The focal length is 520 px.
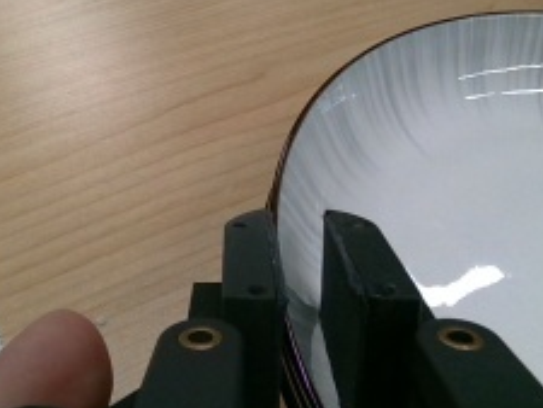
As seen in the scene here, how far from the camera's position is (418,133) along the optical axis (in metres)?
0.178

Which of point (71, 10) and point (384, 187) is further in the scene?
point (71, 10)

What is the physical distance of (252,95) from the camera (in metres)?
0.207

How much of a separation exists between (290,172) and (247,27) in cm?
12.5

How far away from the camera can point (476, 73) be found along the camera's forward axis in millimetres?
183

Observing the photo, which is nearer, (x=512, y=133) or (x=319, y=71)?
(x=512, y=133)

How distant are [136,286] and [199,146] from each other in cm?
6.0

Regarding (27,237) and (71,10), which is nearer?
(27,237)

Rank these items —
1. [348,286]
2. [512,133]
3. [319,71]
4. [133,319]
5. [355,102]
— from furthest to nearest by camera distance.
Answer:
[319,71] → [512,133] → [355,102] → [133,319] → [348,286]

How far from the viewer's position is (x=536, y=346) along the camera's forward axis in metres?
0.135

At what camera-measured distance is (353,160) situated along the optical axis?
0.163 m

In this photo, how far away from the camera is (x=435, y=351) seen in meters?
0.066

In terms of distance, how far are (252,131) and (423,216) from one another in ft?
0.226

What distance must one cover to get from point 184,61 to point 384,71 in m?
0.087

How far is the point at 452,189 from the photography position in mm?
173

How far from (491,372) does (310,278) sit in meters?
0.070

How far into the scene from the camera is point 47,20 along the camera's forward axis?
0.736ft

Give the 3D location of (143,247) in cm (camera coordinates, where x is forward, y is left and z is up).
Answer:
(15.7, 3.9, -1.3)

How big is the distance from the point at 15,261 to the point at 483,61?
0.539ft

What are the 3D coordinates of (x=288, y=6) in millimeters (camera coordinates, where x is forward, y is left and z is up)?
(253, -8, 94)

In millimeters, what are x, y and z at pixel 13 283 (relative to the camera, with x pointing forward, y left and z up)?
(144, 73, -23)

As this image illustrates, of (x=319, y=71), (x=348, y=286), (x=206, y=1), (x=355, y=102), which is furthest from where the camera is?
(x=206, y=1)

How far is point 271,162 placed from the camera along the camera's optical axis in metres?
0.185
